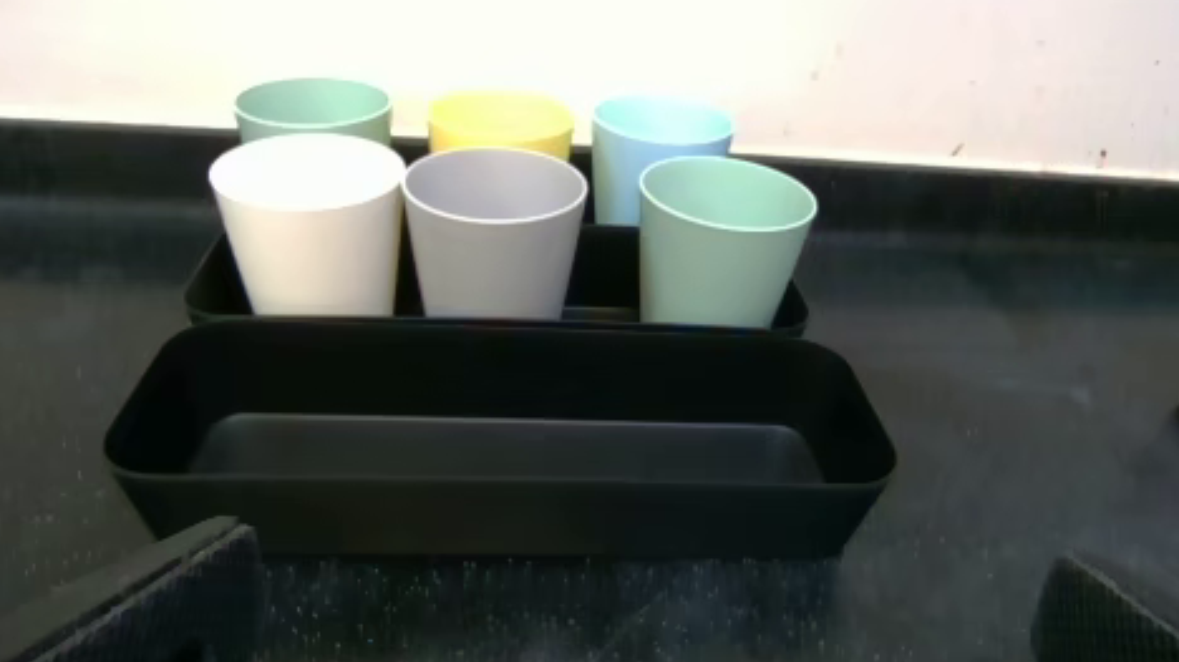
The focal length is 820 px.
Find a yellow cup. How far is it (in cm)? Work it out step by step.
Pixel: (482, 109)
Edges: (429, 120), (572, 128)
Size in the image = √((572 - 429)² + (128 - 120)²) = 143 px
Physical size ≈ 8.0 cm
Distance = focal length × physical size / size in the image = 820 × 8.0 / 143 = 45.9 cm
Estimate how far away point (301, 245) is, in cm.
31.7
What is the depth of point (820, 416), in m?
0.35
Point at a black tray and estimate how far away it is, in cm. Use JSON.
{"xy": [386, 436], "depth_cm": 34.0}
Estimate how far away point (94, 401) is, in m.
0.34
